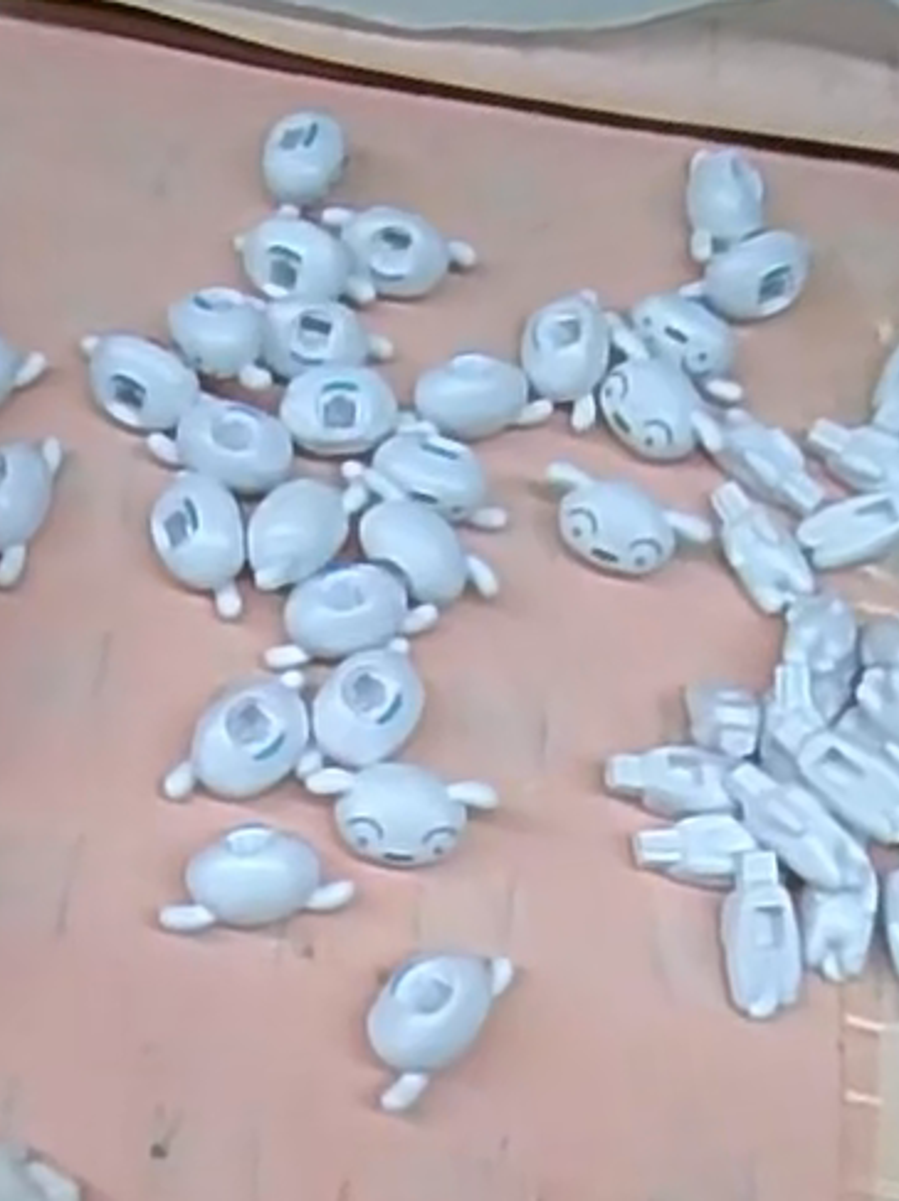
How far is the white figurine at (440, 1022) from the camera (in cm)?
29.5
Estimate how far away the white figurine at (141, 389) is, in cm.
35.4
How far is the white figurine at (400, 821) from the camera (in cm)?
31.2
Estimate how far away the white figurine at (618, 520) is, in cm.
34.3
